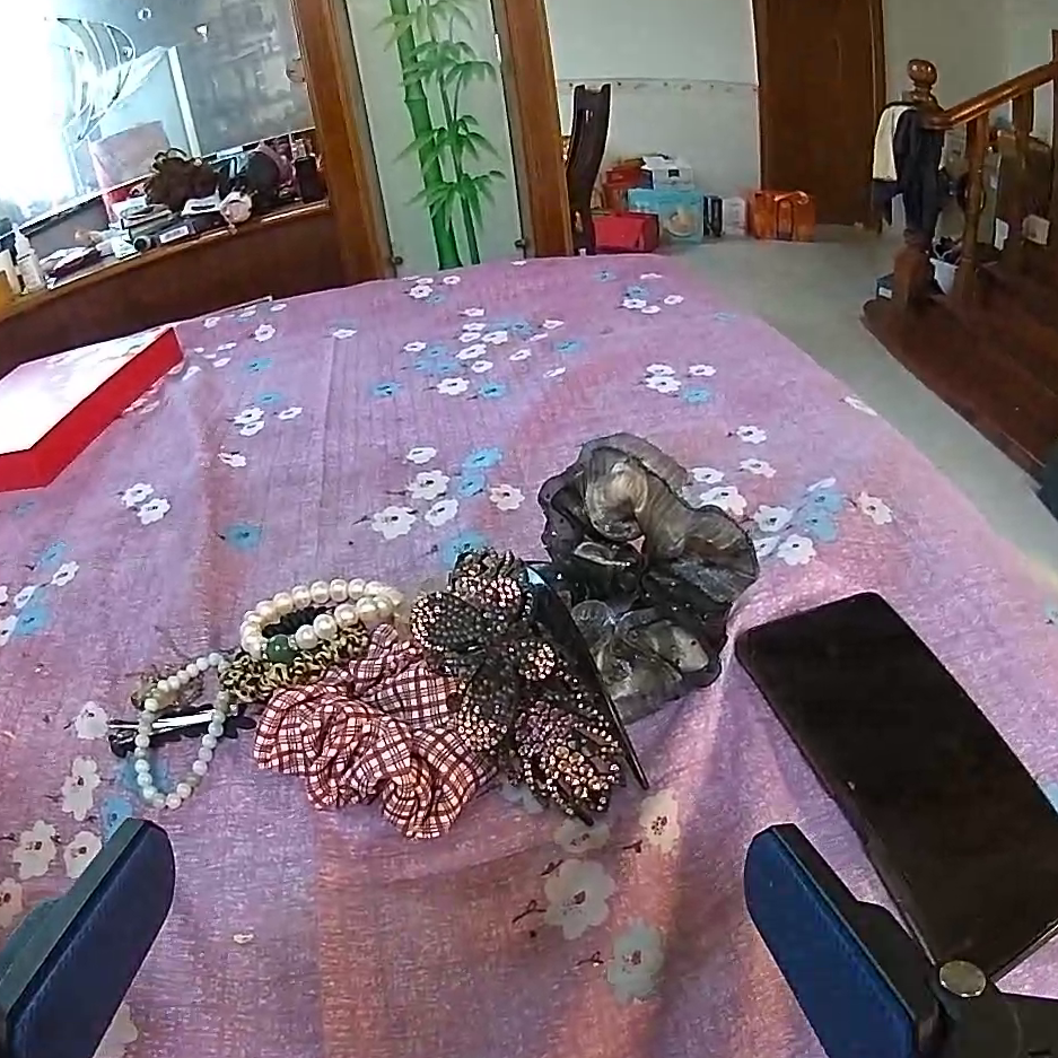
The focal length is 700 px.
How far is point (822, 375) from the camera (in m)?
0.428
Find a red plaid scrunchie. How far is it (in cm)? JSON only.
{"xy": [367, 732], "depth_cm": 22.2}
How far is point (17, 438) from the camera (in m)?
0.470
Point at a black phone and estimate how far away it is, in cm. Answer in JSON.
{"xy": [976, 854], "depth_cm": 17.0}
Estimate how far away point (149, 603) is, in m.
0.335
